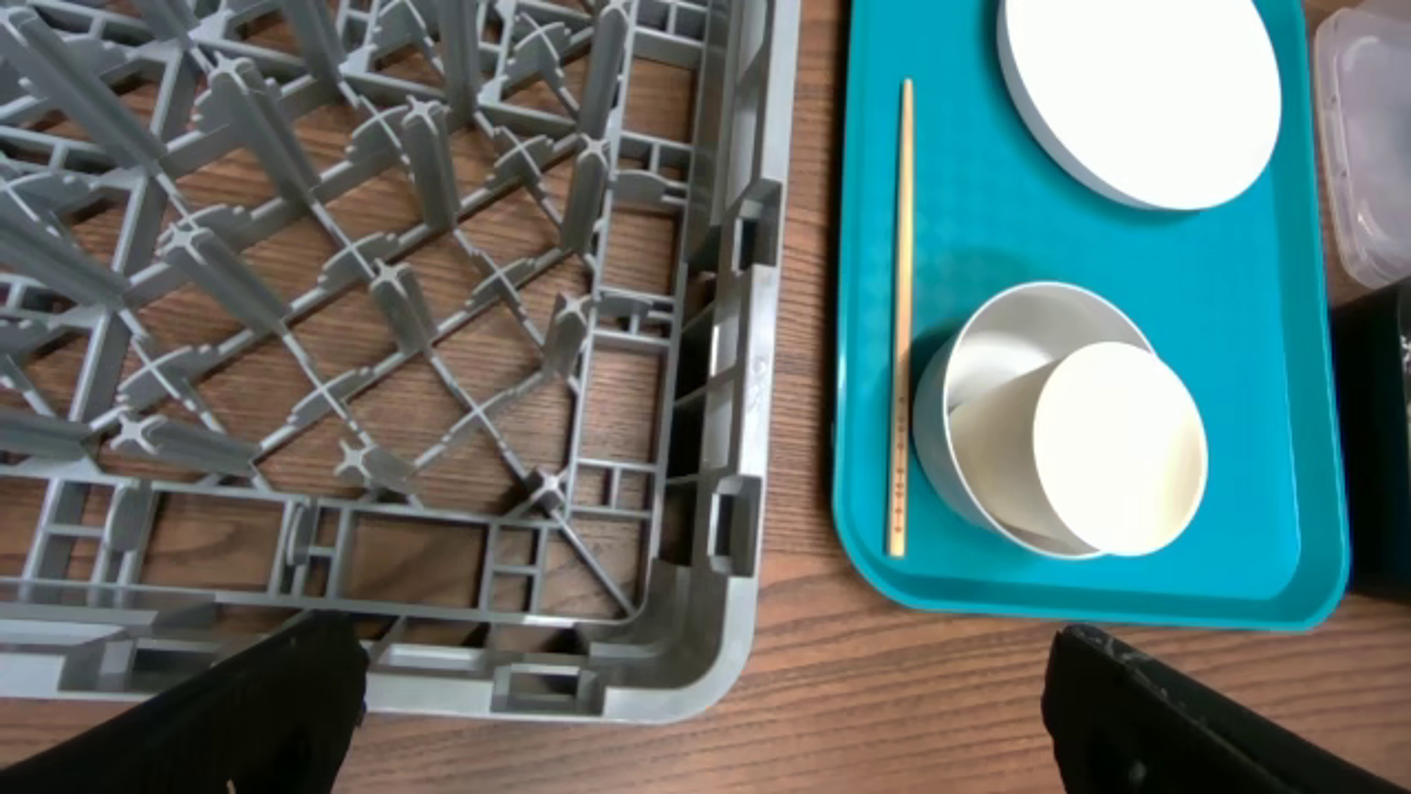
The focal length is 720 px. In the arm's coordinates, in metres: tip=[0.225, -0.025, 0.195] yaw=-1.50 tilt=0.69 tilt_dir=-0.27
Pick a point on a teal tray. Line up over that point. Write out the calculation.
Teal tray: pixel (1213, 274)
Where the gripper would land: (569, 573)
Offset right in the image ≈ 0.355 m
Offset up in the image ≈ 0.163 m
Image right, in the arm's axes = (cos(yaw), sin(yaw)) = (cos(-1.50), sin(-1.50)) = (0.071, -0.997)
Image up, in the arm's axes = (-sin(yaw), cos(yaw)) = (0.997, 0.071)
Move = offset right × image right + offset up × image up = 0.355 × (0.071, -0.997) + 0.163 × (0.997, 0.071) = (0.188, -0.342) m
New position = tip + move = (0.225, -0.025) + (0.188, -0.342) = (0.413, -0.367) m
Length of the move = √(0.188² + (-0.342)²) = 0.390 m
Lined up to begin with (within 0.02 m)? 0.390 ≥ 0.02, so no
